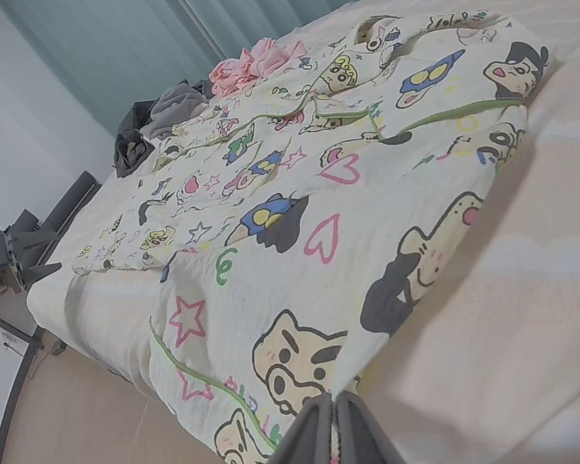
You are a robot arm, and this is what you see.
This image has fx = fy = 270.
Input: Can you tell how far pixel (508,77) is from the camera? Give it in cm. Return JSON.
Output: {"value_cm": 11.3}
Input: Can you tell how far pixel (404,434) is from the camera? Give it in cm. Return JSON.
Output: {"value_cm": 7.4}
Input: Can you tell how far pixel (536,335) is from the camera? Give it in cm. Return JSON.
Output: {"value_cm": 6.3}
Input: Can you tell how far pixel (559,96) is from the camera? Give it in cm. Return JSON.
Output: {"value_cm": 10.8}
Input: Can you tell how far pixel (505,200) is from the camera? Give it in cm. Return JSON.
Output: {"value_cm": 9.7}
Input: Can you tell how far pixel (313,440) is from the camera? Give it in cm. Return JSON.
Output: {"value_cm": 5.8}
